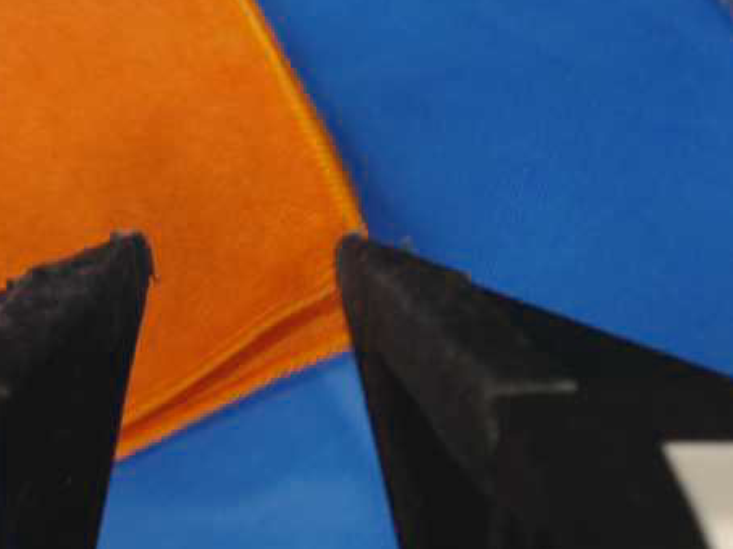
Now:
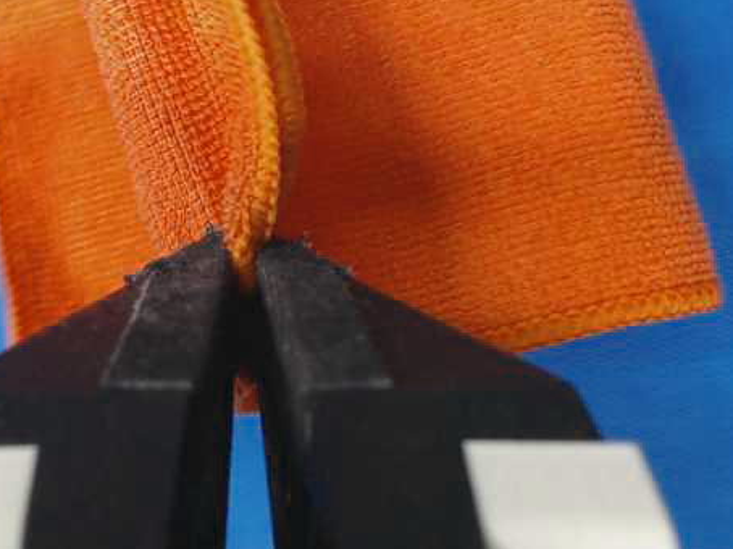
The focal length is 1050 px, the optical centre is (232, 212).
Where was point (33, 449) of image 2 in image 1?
on the gripper
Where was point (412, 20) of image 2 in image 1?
out of view
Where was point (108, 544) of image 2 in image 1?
on the gripper
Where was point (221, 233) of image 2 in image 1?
moved
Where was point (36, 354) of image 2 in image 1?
on the gripper
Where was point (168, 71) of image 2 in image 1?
out of view
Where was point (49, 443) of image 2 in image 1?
on the gripper
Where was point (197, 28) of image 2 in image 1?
out of view
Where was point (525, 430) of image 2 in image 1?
on the gripper
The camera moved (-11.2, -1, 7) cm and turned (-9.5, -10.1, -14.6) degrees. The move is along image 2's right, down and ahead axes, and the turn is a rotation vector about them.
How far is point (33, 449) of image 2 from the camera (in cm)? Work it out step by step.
Same point in image 1: it moves with the camera, so can't triangulate
Estimated depth: about 8.4 cm
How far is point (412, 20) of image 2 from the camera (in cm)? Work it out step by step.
Same point in image 1: out of view, so can't triangulate
Estimated depth: about 19.2 cm
